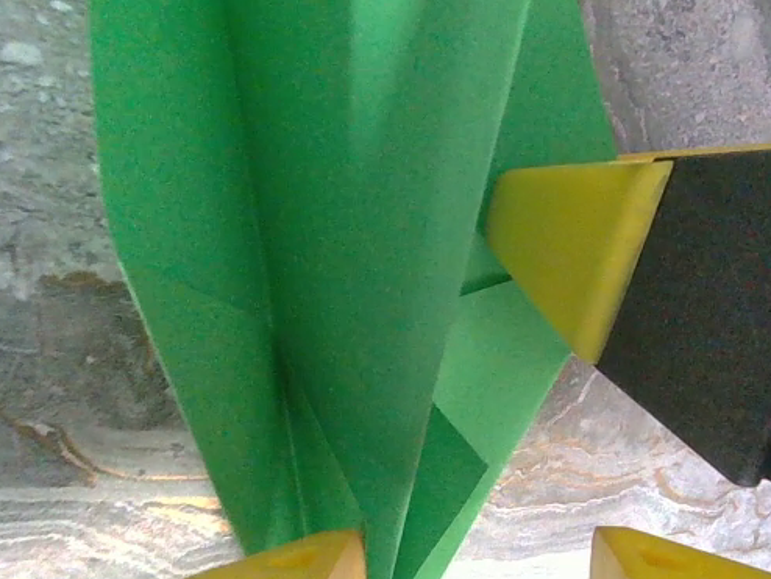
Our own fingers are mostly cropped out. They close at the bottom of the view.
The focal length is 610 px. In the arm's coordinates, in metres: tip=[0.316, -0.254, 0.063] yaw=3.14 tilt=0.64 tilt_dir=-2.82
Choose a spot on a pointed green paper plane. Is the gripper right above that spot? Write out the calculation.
Pointed green paper plane: at (325, 428)
Going straight down, the gripper lands at: (346, 450)
Offset right in the image ≈ -0.010 m
Offset up in the image ≈ 0.014 m
Image right, in the arm's axes = (cos(yaw), sin(yaw)) = (cos(3.14), sin(3.14)) = (-1.000, 0.002)
Image up, in the arm's axes = (-sin(yaw), cos(yaw)) = (-0.002, -1.000)
Move = offset right × image right + offset up × image up = -0.010 × (-1.000, 0.002) + 0.014 × (-0.002, -1.000) = (0.010, -0.014) m
Goal = tip + move = (0.316, -0.254) + (0.010, -0.014) = (0.326, -0.268) m
Length of the move = √(0.010² + (-0.014)²) = 0.017 m
Lined up (within 0.02 m)? 0.017 < 0.02, so yes
